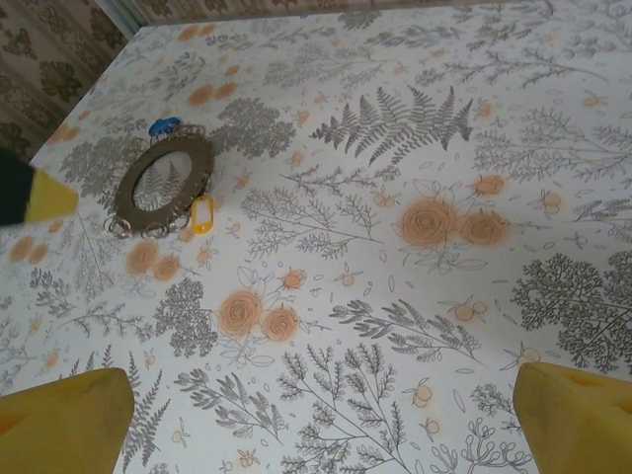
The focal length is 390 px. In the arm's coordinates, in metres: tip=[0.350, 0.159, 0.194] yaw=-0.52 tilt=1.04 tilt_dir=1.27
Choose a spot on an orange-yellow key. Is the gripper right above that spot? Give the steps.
Orange-yellow key: pixel (200, 214)
Where the gripper would land: (423, 439)
Error right in the picture ≈ -0.194 m
Error up in the picture ≈ 0.216 m
Picture right, in the arm's axes = (cos(yaw), sin(yaw)) = (cos(-0.52), sin(-0.52)) = (0.868, -0.497)
Picture up, in the arm's axes = (-sin(yaw), cos(yaw)) = (0.497, 0.868)
Move = error right · picture right + error up · picture up = -0.194 · (0.868, -0.497) + 0.216 · (0.497, 0.868) = (-0.061, 0.284) m
New position = tip + move = (0.350, 0.159) + (-0.061, 0.284) = (0.289, 0.443) m
Length of the move = √((-0.061)² + 0.284²) = 0.290 m
Lined up (within 0.02 m)? 0.290 ≥ 0.02, so no
